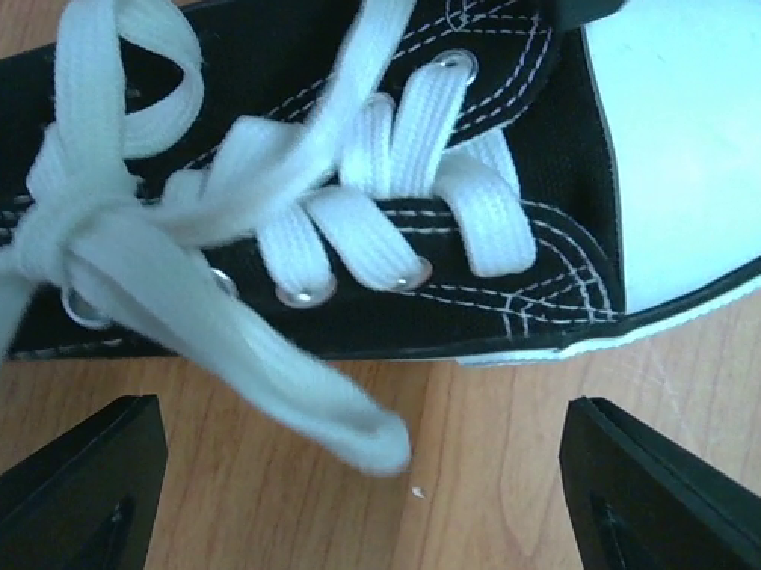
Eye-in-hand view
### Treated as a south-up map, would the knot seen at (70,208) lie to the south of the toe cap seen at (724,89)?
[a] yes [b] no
[b]

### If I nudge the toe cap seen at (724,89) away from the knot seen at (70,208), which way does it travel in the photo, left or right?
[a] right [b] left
[a]

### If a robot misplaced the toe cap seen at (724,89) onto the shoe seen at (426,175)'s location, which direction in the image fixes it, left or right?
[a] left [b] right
[b]

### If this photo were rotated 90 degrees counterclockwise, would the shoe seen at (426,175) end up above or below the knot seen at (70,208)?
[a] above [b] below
[a]

